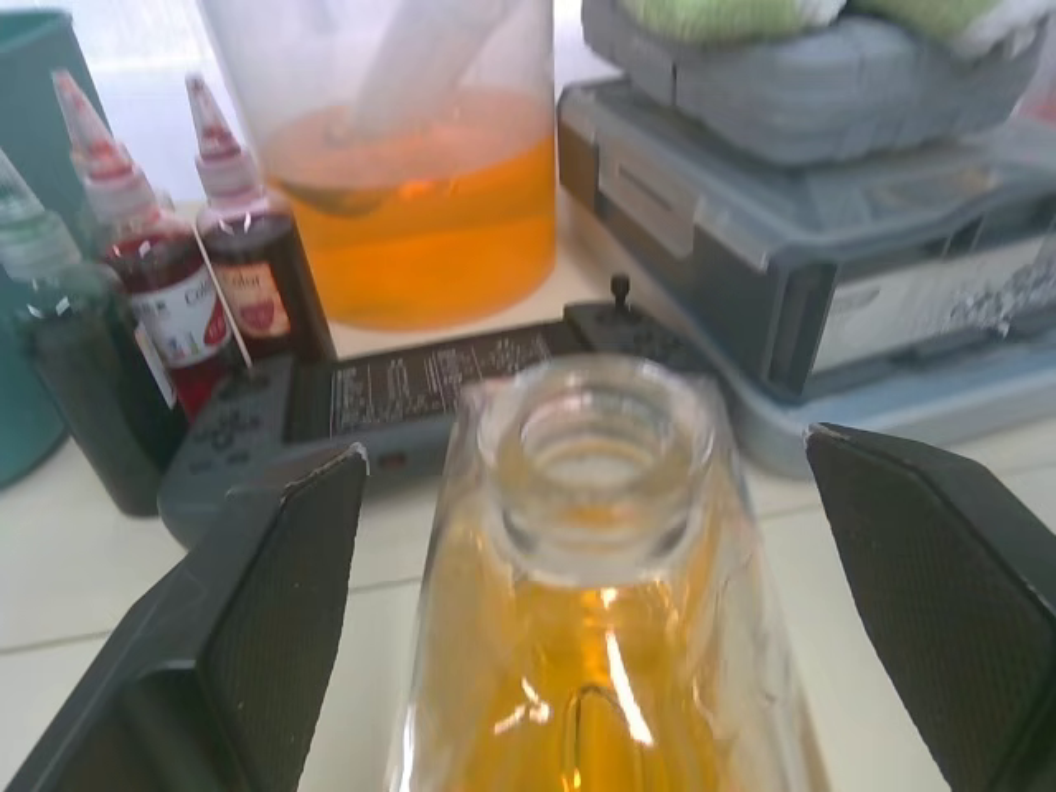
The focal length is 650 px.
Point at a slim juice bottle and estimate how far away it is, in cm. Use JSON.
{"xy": [149, 246], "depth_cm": 25.3}
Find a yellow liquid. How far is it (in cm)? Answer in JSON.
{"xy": [456, 188], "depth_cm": 30.9}
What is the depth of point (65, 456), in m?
0.287
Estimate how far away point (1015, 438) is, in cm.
26.4
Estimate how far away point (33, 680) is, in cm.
20.6
